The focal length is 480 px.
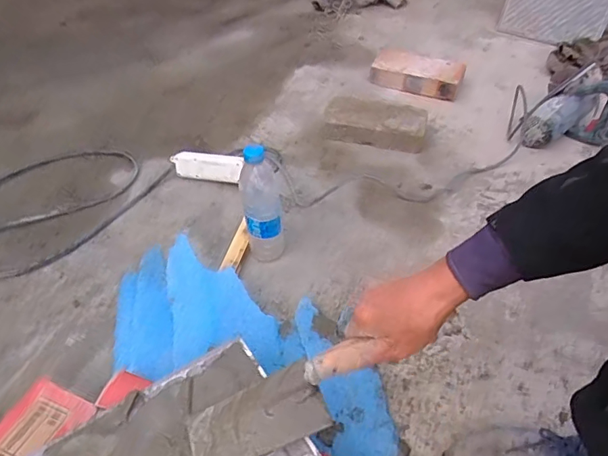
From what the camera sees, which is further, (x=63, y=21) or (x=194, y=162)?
(x=63, y=21)

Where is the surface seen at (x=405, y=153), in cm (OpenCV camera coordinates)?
(22.9, -16.6, 105.9)

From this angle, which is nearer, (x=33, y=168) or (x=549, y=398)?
(x=549, y=398)

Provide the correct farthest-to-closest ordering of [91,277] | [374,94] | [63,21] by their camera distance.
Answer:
[63,21]
[374,94]
[91,277]

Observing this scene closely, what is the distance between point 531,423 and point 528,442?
0.284 feet

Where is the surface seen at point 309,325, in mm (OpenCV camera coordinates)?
(10, 152, 742)

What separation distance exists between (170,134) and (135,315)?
50.6 centimetres

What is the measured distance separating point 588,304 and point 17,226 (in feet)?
3.367

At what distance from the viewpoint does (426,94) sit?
1238 millimetres

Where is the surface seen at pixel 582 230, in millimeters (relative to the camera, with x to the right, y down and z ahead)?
(233, 2, 386)

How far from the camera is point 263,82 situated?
1300mm

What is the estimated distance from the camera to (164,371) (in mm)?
690

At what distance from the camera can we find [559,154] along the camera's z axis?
41.90 inches

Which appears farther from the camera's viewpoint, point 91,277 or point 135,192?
point 135,192

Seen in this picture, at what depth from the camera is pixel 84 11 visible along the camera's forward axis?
1.669 meters

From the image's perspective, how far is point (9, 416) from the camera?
1.982ft

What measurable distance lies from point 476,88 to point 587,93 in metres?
0.260

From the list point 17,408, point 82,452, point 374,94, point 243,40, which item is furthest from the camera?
point 243,40

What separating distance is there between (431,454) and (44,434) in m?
0.493

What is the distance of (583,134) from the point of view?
1089mm

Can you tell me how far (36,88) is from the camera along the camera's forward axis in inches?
50.33

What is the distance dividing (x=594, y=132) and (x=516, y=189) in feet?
0.839

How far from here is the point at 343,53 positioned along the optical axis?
4.703 feet
